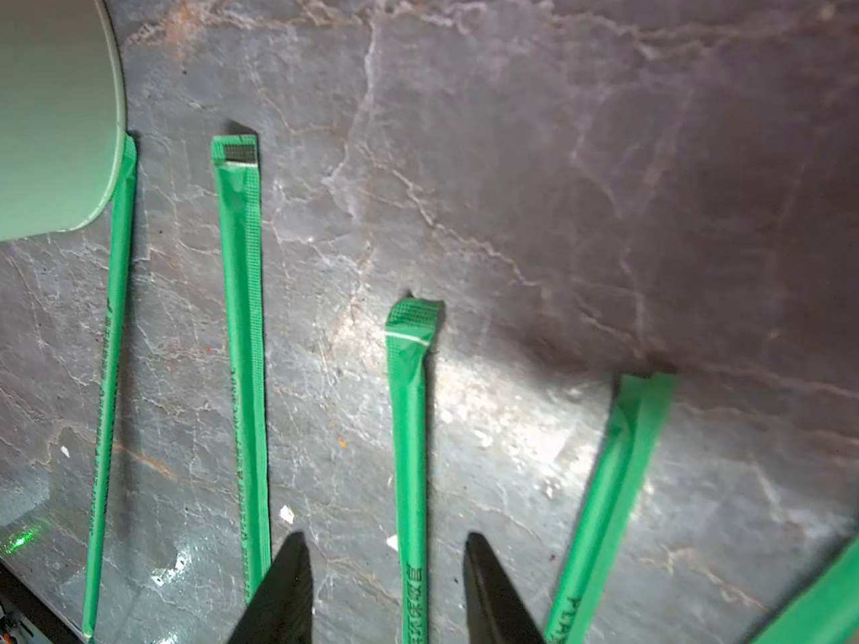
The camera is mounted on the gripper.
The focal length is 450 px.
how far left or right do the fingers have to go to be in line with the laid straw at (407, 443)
right 0.4 cm
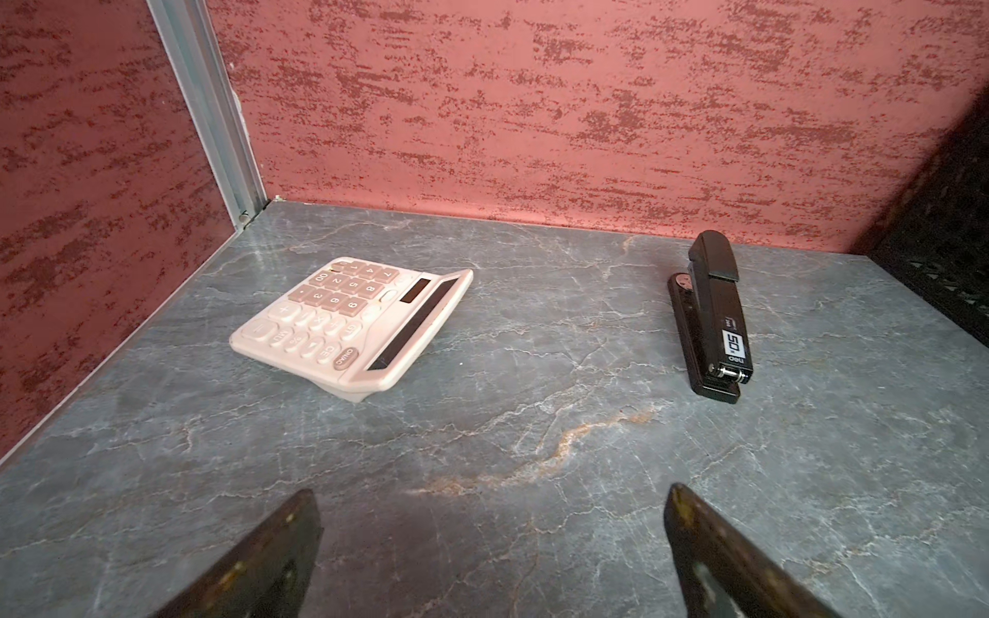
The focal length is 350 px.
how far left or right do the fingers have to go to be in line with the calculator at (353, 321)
left 9.8 cm
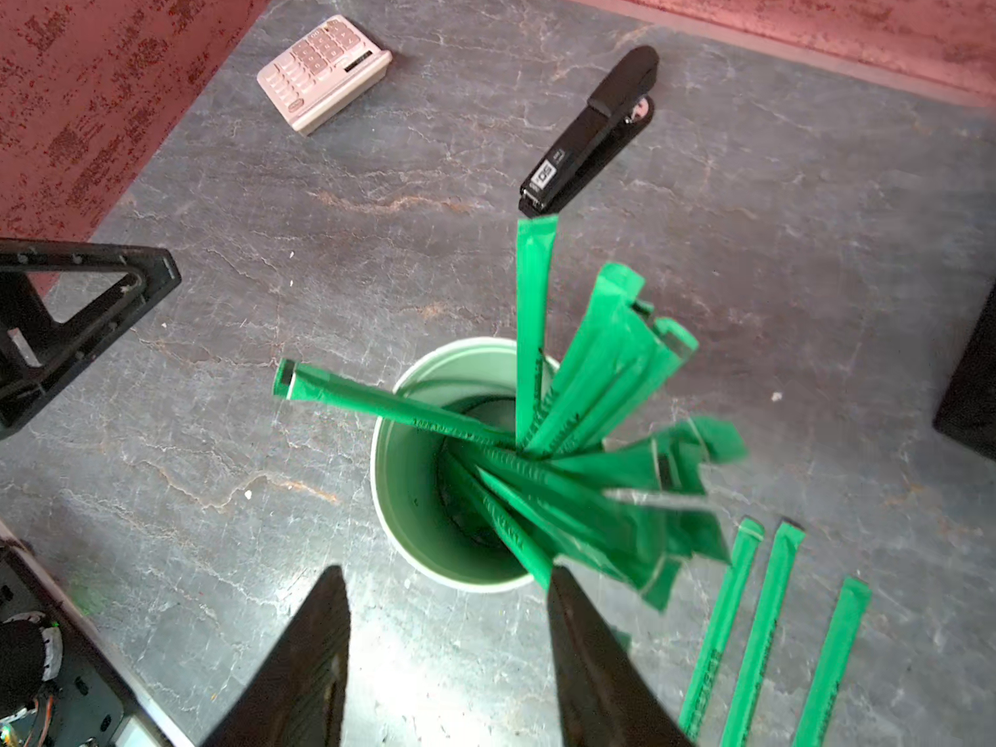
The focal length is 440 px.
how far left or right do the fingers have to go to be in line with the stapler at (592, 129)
right 11.2 cm
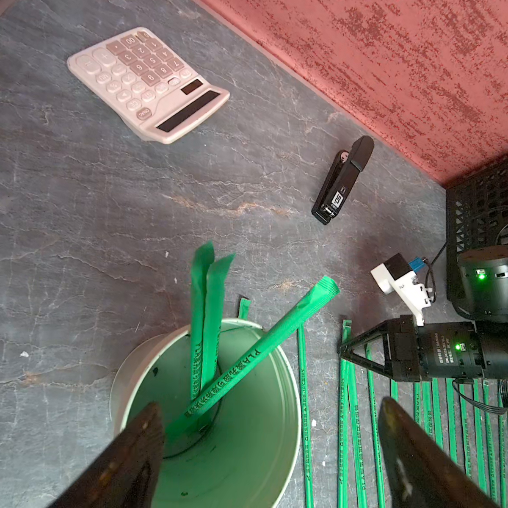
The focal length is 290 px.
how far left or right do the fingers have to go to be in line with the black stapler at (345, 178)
right 11.4 cm
